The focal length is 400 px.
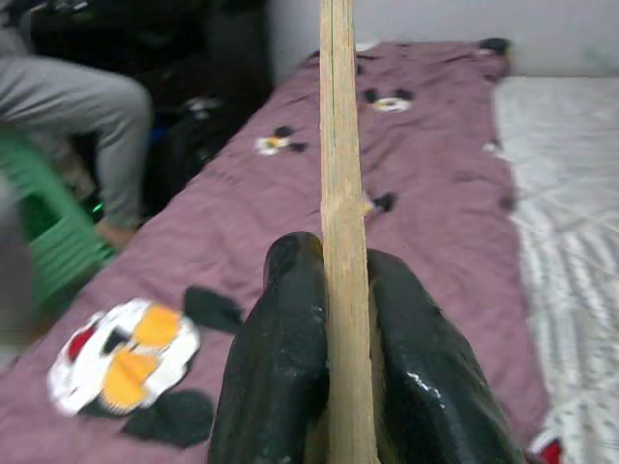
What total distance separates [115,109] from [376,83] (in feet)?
2.18

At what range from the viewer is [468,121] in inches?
35.01

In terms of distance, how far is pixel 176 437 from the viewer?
0.37m

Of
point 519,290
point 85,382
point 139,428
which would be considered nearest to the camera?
point 139,428

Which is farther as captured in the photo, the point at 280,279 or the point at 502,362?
the point at 502,362

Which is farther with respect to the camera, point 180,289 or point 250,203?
point 250,203

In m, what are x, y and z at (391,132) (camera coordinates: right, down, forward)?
(0.176, -0.219, 0.870)

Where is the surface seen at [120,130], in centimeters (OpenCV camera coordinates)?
(-45.7, -24.5, 94.0)

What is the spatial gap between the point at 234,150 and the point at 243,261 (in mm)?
392

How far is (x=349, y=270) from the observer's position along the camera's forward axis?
7.7 centimetres

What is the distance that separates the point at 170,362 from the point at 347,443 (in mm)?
433

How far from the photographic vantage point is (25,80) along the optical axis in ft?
2.87

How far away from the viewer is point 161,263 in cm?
59.9

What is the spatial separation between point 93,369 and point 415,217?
486mm

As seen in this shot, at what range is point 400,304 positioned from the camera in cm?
6.9

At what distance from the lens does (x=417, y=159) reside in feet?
2.55

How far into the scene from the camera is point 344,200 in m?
0.08

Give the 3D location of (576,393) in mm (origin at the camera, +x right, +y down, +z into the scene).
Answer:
(275, 167, 406)

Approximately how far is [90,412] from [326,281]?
44.1cm

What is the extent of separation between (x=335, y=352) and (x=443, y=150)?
79.0 centimetres

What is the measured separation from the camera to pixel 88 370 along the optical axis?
45.0 cm

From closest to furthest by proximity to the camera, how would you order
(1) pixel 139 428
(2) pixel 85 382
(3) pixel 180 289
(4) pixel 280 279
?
(4) pixel 280 279, (1) pixel 139 428, (2) pixel 85 382, (3) pixel 180 289

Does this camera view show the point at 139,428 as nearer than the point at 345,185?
No
